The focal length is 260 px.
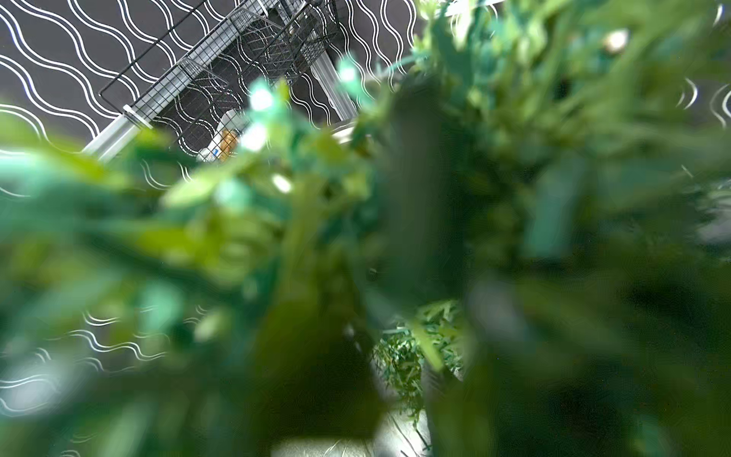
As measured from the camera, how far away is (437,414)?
3.26 inches

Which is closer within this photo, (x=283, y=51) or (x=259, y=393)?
(x=259, y=393)

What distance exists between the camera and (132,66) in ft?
1.347

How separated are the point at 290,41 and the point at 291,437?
53.6cm

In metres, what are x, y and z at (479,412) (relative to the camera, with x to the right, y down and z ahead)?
(0.035, 0.049, 0.071)

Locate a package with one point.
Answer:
(222, 146)

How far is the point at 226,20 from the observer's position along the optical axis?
0.459 meters

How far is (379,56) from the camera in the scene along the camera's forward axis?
0.501 meters

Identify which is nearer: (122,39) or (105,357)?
(105,357)

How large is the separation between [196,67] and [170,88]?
0.191 ft

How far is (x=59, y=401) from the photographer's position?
0.062 m

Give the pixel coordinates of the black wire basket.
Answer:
(252, 51)

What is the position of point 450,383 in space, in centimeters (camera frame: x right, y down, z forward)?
(2.9, 4.6, 7.8)

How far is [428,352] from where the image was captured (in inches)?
3.72

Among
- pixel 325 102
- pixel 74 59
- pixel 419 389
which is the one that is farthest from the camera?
pixel 325 102

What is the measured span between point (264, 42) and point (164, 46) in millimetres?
179

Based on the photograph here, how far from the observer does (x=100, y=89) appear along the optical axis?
0.394 m

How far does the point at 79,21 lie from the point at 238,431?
1.867 ft

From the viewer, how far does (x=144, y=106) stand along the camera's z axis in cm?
41.6
